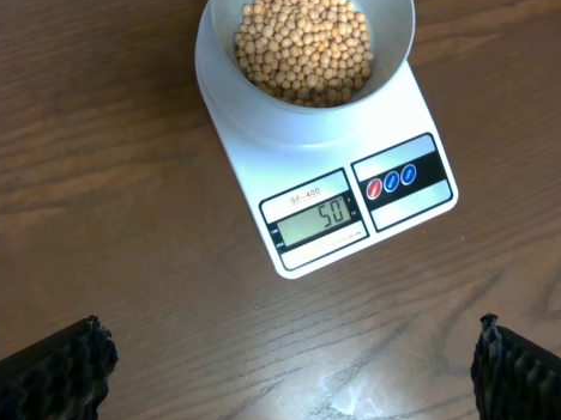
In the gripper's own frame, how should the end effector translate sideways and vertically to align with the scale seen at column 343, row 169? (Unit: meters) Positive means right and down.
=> 0.034, 0.027
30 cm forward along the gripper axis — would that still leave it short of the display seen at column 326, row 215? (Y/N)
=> N
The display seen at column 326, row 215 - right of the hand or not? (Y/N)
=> Y
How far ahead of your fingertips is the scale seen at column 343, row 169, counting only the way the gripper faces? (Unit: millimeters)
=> 199
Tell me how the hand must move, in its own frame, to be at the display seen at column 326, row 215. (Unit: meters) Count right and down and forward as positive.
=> 0.022, 0.058, 0.184
